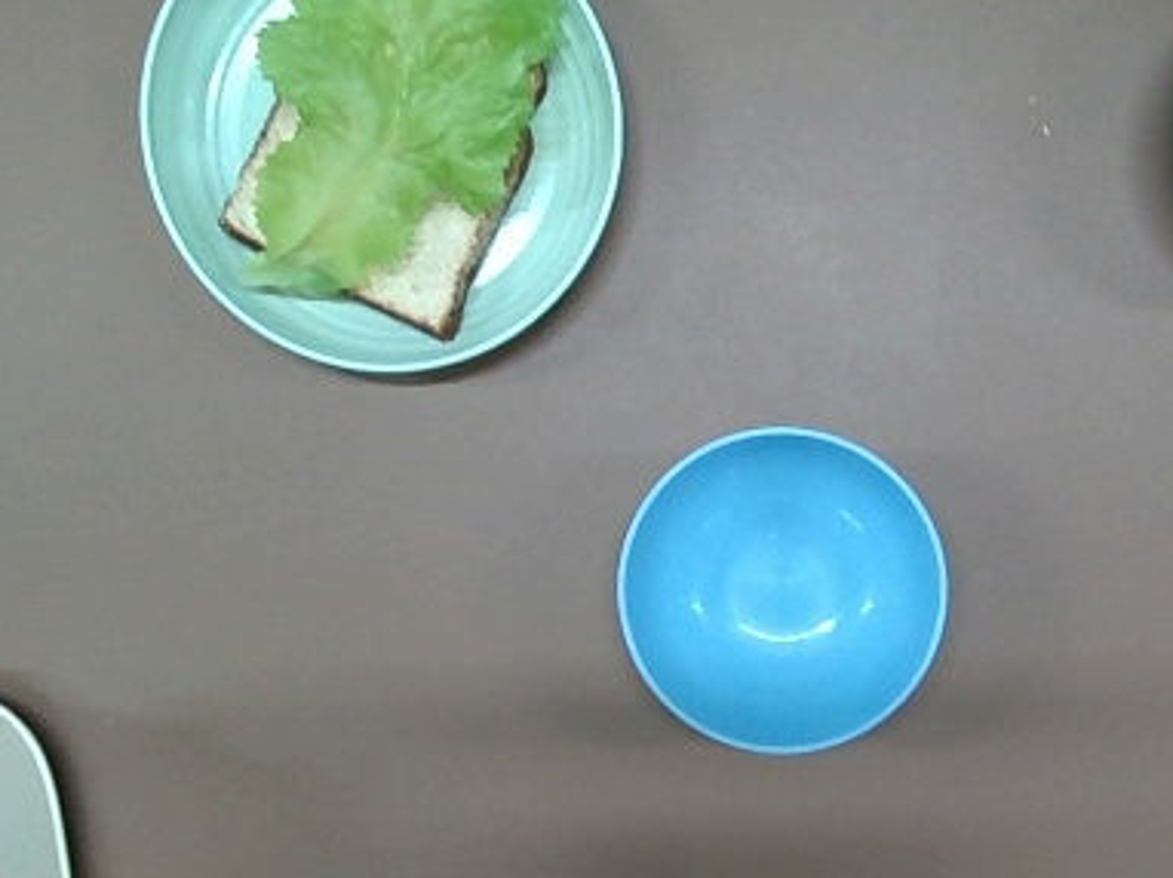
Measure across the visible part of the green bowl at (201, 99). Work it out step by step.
Real size ≈ 20.4 cm
Opposite edges: (142, 124), (621, 124)
Apparent size = 621 - 142 = 479 px
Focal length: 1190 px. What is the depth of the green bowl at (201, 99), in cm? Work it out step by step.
Distance = focal length × real size / apparent size = 1190 × 20.4 / 479 = 50.7 cm
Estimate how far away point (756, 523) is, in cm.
53.3
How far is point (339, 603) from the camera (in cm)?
55.1
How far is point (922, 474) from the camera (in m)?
0.541
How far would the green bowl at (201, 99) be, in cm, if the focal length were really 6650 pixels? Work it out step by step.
Distance = focal length × real size / apparent size = 6650 × 20.4 / 479 = 283.2 cm
